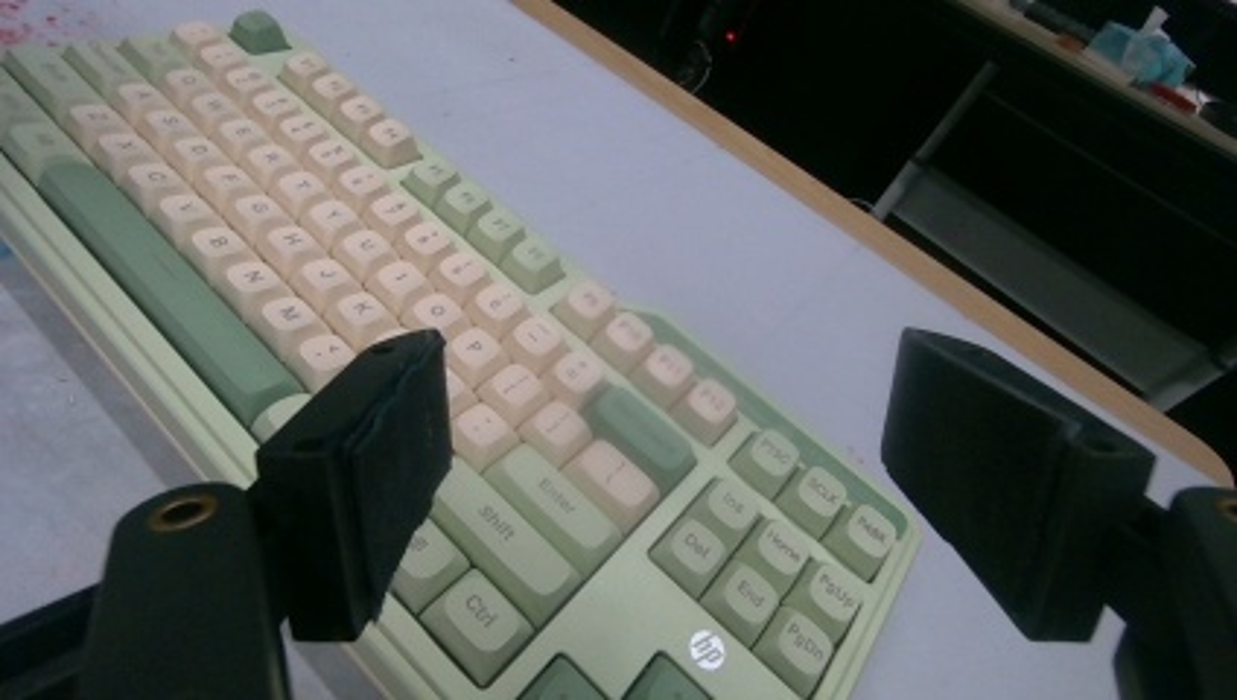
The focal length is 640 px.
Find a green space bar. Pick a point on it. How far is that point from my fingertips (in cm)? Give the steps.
Where the fingertips would meet: pixel (667, 387), depth: about 11.2 cm
Green space bar: pixel (208, 333), depth: about 18.0 cm
Ahead = object depth - fingertip depth = 18.0 - 11.2 = 6.8 cm
Right of the fingertips: about -12.6 cm
Down from the fingertips: about -1.1 cm
Straight-line distance = sqrt(ahead^2 + right^2 + down^2) = sqrt(6.8^2 + (-12.6)^2 + (-1.1)^2) = 14.4 cm
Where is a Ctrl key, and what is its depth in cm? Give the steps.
Position in the image: (479, 625)
Edge pixels: (449, 593), (509, 661)
Span in pixels = sqrt((509 - 449)^2 + (661 - 593)^2) = 91 px
Physical span: about 2.2 cm
Depth = focal length * physical span / span in pixels = 640 * 2.2 / 91 = 15.5 cm
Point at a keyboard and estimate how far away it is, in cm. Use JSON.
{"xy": [663, 552], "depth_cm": 18.2}
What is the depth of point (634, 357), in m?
0.222
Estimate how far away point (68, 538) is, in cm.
16.0
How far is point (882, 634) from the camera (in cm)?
22.2
